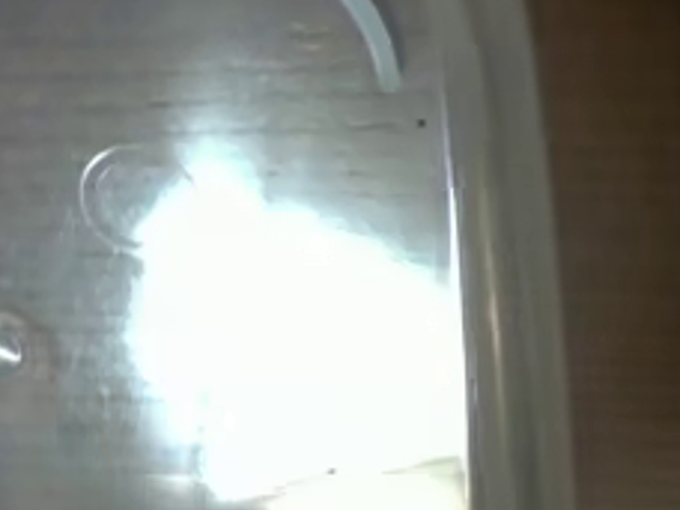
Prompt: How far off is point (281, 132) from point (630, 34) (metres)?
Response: Estimated: 0.058m.

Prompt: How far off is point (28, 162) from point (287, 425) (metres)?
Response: Estimated: 0.063m.

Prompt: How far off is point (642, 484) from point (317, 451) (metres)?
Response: Estimated: 0.063m.

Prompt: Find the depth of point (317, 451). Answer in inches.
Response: Maybe 7.3in.

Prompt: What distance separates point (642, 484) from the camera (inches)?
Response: Roughly 7.0in.

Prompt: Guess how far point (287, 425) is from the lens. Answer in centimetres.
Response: Estimated at 18.4cm.

